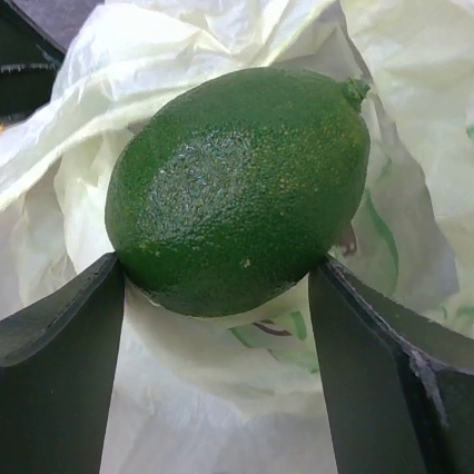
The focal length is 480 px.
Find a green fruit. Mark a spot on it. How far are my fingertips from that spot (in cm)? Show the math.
Where the fingertips would meet: at (218, 264), depth ≈ 14.9 cm
Green fruit: at (237, 190), depth ≈ 11.7 cm
Forward = object depth - fingertip depth = 11.7 - 14.9 = -3.2 cm
Right of the fingertips ≈ 0.5 cm
Down from the fingertips ≈ -2.1 cm
Total distance = √(forward² + right² + down²) = √((-3.2)² + 0.5² + (-2.1)²) = 3.9 cm
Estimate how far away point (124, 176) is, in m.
0.13
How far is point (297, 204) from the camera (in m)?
0.12
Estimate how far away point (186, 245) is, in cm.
12.0
